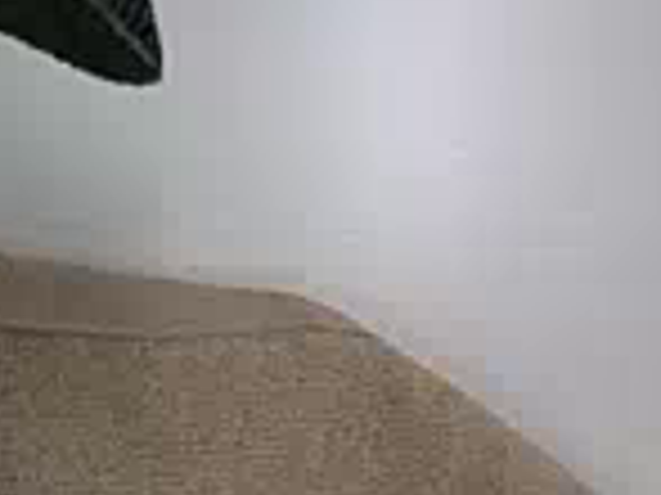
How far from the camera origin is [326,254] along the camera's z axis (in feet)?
0.901

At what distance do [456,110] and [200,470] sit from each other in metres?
0.137

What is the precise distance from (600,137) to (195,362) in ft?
0.580

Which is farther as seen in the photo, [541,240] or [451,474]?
[541,240]

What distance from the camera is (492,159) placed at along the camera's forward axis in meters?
0.316

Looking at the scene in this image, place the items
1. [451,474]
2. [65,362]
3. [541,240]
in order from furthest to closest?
[541,240] → [451,474] → [65,362]

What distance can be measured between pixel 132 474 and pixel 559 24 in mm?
213

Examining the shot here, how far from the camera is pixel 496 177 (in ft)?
1.034

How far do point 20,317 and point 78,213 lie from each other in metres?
0.028

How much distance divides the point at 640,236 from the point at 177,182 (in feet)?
0.588

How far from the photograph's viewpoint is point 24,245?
233mm

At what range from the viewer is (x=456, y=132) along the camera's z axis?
309 mm

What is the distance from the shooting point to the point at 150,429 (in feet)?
0.786

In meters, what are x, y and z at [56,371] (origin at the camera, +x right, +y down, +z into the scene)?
(-0.058, 0.028, 0.230)

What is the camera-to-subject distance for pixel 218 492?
24.6 centimetres

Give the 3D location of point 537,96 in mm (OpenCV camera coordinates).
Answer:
(71, -52, 332)

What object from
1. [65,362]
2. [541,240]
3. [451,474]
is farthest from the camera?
[541,240]

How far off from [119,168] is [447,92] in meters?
0.110

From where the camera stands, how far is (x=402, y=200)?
293 mm

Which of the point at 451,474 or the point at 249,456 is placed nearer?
the point at 249,456

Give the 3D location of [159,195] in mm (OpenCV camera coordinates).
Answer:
(-40, -12, 252)

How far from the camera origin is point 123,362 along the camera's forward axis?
23.9 centimetres
